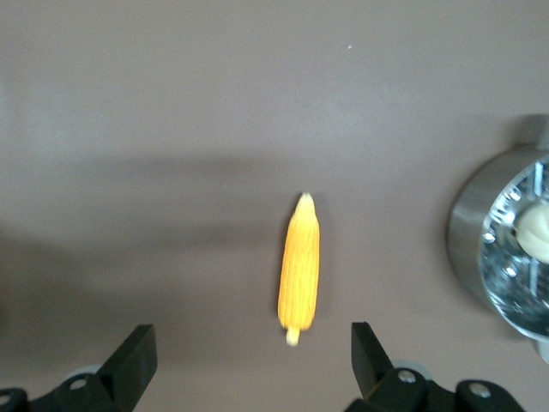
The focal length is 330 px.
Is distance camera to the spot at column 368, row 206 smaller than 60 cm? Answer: Yes
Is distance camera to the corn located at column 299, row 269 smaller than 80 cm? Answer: Yes
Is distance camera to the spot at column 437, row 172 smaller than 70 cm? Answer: Yes
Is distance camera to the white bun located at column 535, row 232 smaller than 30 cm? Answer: No
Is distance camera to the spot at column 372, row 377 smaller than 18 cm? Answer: Yes
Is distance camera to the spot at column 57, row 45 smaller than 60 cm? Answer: Yes
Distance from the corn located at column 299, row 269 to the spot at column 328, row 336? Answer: 13.2 cm
